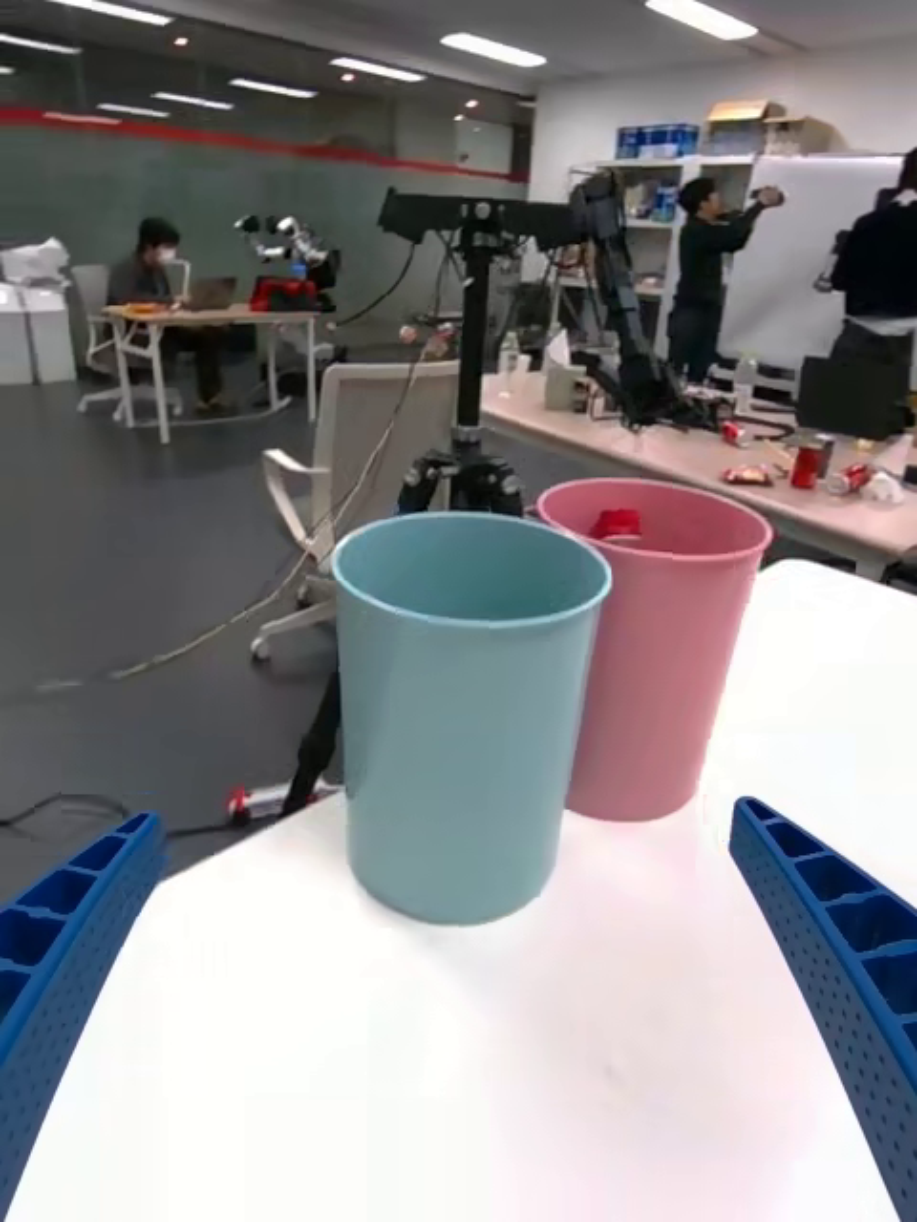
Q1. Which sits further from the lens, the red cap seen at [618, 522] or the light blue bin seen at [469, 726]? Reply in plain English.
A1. Between the red cap seen at [618, 522] and the light blue bin seen at [469, 726], the one that lies farther from the camera is the red cap.

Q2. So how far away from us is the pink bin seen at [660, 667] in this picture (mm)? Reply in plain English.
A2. The pink bin seen at [660, 667] is at a depth of 503 mm.

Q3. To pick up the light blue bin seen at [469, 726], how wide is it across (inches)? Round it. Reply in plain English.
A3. The physical width of the light blue bin seen at [469, 726] comes out to 6 in.

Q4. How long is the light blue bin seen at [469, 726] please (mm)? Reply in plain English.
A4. Measured along its longest side, the light blue bin seen at [469, 726] is about 269 mm.

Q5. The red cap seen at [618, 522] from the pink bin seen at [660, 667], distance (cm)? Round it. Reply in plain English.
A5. In the real scene, the red cap seen at [618, 522] and the pink bin seen at [660, 667] are separated by 14 cm, point to point.

